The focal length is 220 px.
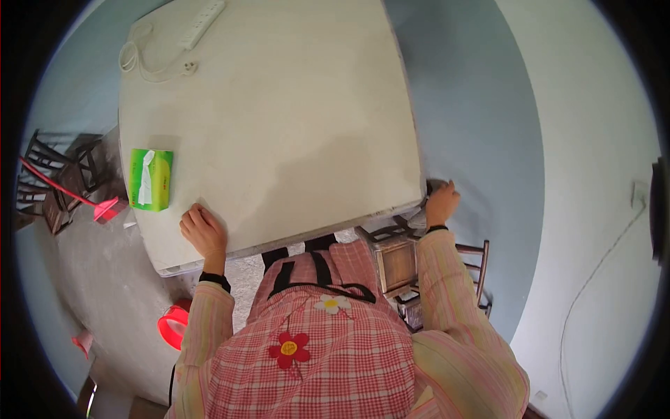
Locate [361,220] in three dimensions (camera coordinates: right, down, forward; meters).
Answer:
(0.058, 0.025, 0.572)

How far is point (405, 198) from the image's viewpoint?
0.586 meters

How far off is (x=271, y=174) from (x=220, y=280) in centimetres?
25.8

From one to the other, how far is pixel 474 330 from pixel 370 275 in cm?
30.5

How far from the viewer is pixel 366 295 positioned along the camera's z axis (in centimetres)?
36.4

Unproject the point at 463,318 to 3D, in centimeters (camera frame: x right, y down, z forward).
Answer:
(16.2, 14.0, 22.1)

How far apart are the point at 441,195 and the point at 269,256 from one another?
0.908 m

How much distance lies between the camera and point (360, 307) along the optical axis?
0.259m

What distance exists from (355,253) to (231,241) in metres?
0.324

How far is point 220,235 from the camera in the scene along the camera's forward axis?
0.429 meters

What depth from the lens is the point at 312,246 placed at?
0.843 m

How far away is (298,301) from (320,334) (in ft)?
0.234

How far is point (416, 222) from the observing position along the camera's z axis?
62.8 cm

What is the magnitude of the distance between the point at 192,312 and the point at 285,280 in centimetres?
21.1

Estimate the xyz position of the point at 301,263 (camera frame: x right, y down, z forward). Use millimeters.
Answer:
(-95, 131, 524)

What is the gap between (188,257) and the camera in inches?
17.83

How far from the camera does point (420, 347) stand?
18.6 centimetres

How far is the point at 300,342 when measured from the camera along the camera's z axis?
198 mm
